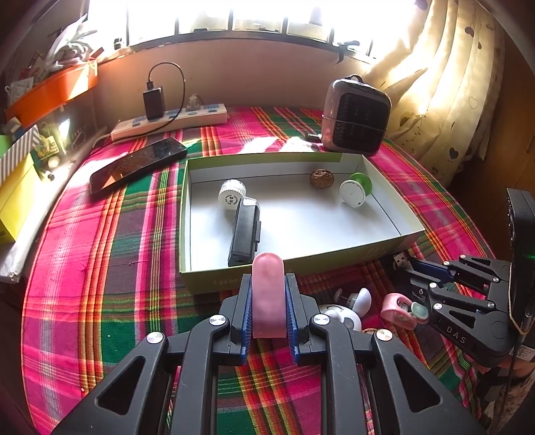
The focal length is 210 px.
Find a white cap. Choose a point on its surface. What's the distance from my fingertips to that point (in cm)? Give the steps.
Where the fingertips would meet: pixel (267, 281), depth ~ 13.1 cm
White cap: pixel (233, 191), depth ~ 19.6 cm
Ahead = object depth - fingertip depth = 19.6 - 13.1 = 6.5 cm
Right of the fingertips ~ -3.3 cm
Down from the fingertips ~ -7.0 cm
Distance = sqrt(ahead**2 + right**2 + down**2) = sqrt(6.5**2 + (-3.3)**2 + (-7.0)**2) = 10.1 cm
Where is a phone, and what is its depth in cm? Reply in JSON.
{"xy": [164, 151], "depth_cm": 26.9}
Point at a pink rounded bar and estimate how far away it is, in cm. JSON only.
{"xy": [268, 266], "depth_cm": 11.0}
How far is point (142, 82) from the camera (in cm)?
36.3
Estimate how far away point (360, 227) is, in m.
0.22
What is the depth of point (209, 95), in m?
0.45
